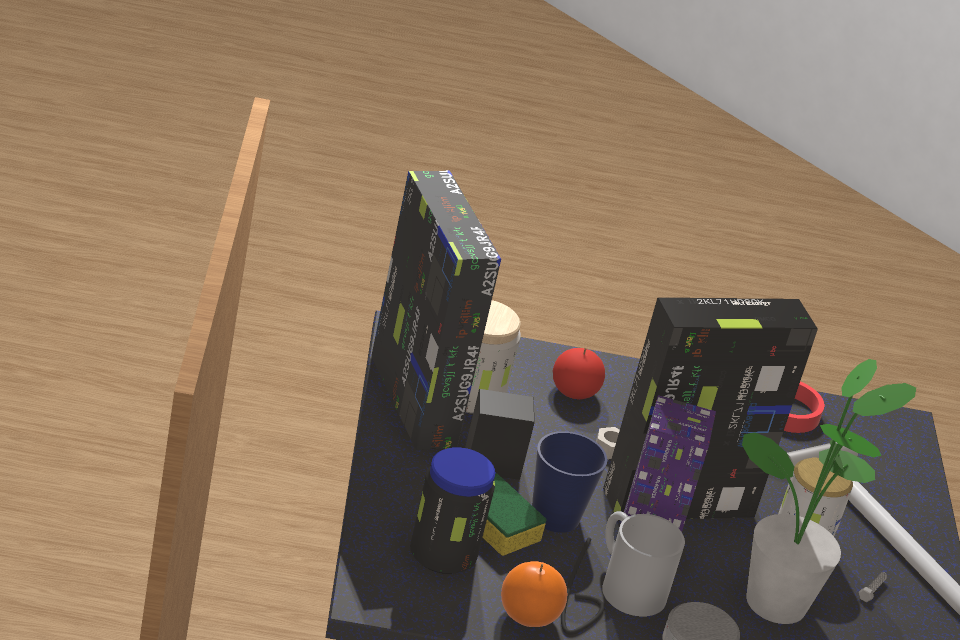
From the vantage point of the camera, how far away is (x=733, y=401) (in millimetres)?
2631

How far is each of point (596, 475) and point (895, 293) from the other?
8.705ft

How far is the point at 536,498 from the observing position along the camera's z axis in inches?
104.31

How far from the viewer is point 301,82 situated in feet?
17.745

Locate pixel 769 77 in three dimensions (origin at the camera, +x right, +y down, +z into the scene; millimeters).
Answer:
(736, -616, 5582)

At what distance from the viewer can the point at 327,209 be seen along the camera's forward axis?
494.6 centimetres

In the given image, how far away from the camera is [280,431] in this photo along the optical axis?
13.935ft

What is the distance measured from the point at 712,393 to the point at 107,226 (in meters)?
2.382

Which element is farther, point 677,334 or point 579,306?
point 579,306

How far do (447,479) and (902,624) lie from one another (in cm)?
59.6

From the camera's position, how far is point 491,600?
2.534 meters

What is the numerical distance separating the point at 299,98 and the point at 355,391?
1.177 meters

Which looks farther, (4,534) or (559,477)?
(4,534)

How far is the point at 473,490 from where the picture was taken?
8.159ft

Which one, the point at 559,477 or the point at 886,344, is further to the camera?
the point at 886,344

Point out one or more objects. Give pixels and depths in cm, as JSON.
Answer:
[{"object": "cup", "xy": [566, 478], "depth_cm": 259.9}, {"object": "box", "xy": [671, 460], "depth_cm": 254.7}]

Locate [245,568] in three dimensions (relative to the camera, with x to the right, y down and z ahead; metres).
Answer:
(-0.417, 0.442, 3.904)

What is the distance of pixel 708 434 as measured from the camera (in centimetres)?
254.2
